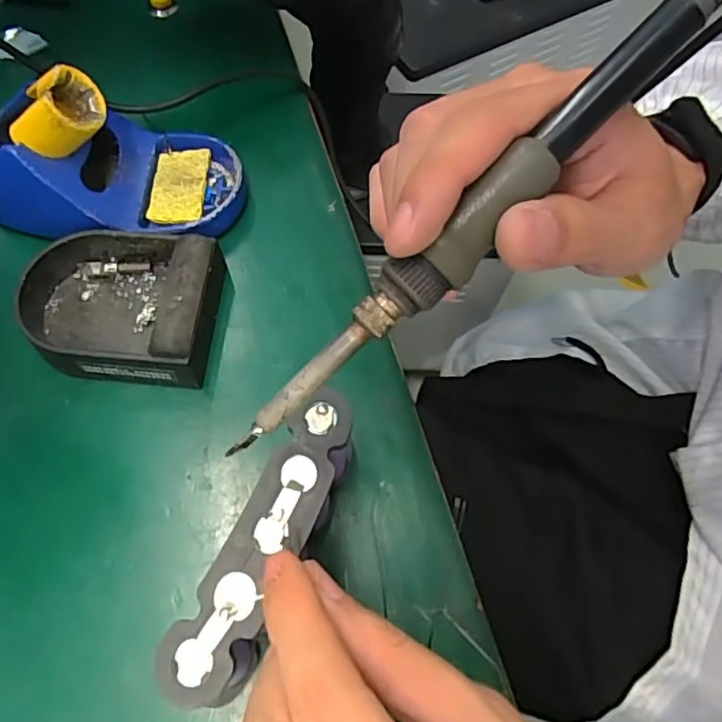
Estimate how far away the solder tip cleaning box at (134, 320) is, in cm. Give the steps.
Opposite edges: (16, 307), (219, 307)
Actual size ≈ 10.8 cm
Apparent size = 219 − 16 = 203 px
Focal length ≈ 610 px
Depth = focal length × actual size ÷ apparent size = 610 × 10.8 ÷ 203 = 32.5 cm
